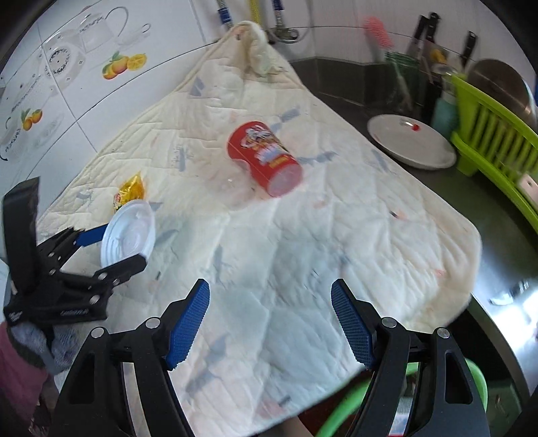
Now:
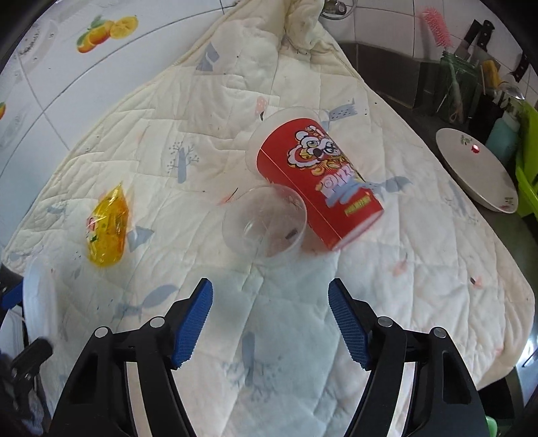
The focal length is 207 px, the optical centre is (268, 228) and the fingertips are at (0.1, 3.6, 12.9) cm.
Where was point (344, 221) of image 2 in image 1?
[270, 171]
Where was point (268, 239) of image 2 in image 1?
[236, 196]
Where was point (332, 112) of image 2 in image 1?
[282, 116]
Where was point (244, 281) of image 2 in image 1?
[219, 220]
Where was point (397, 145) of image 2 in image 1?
[329, 131]
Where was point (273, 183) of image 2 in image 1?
[236, 161]
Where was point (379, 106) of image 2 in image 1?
[317, 106]
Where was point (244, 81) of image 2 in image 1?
[220, 102]
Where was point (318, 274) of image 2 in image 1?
[263, 210]
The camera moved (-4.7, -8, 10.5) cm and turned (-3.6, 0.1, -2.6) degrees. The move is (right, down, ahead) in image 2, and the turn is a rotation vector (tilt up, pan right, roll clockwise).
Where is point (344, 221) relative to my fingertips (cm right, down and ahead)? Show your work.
Same point in image 1: (270, 171)
Lens distortion: small
Corrected for the turn = (270, 171) rotated by (3.6, -0.1, 2.6) degrees = (273, 157)
Shift in x = 273 - 344 = -71 px
Pixels from centre = 273 - 268 = 5 px
Depth = (focal length * move right - pixels from centre * move ahead) / shift = (207 * (-4.7) - 5 * 10.5) / (-71) = (-972.9 - 52.5) / (-71) = -1025.4 / (-71) = 14.4 cm
Right of the camera ~ 5.6 cm
Down from the camera ~ -0.5 cm
From the fingertips = (right, down, depth) - fingertips = (5.6, -0.5, 14.4) - (0.1, 3.6, 12.9) = (5.5, -4.1, 1.5) cm
If I closed now, would that point be between the fingertips? no
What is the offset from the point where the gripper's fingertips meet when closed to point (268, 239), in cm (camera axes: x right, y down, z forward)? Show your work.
Same point in image 1: (236, 196)
Lens distortion: small
Corrected for the turn = (236, 196) rotated by (3.6, -0.1, 2.6) degrees = (237, 181)
Shift in y = 181 - 239 = -58 px
Pixels from centre = 181 - 228 = -47 px
Depth = (focal length * move down - pixels from centre * move ahead) / shift = (207 * (-8) - (-47) * 10.5) / (-58) = (-1656 - (-493.5)) / (-58) = -1162.5 / (-58) = 20.0 cm
Right of the camera = (x - centre x) * depth / focal length = (268 - 268) * 20.0 / 207 = 0.0 cm
Down from the camera = (y - centre y) * depth / focal length = (239 - 228) * 20.0 / 207 = 1.1 cm
From the fingertips = (right, down, depth) - fingertips = (0.0, 1.1, 20.0) - (0.1, 3.6, 12.9) = (-0.1, -2.5, 7.1) cm
If I closed now, would that point be between the fingertips? no
